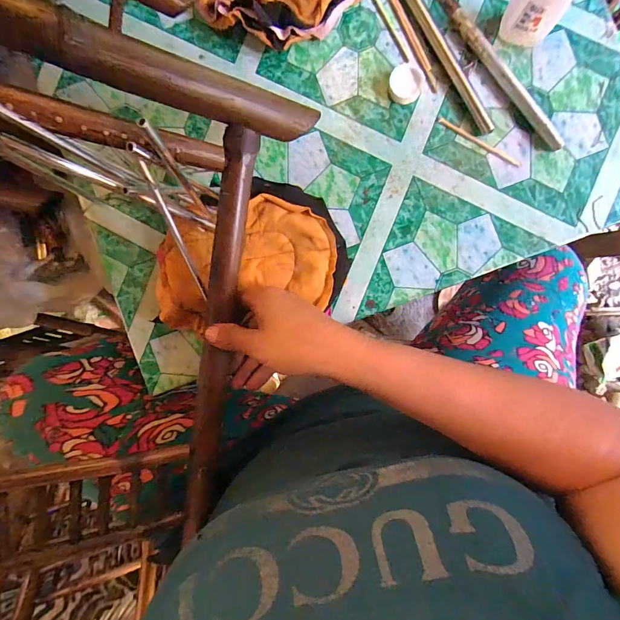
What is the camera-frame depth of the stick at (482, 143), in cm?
34.2
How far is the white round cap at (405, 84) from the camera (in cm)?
33.8
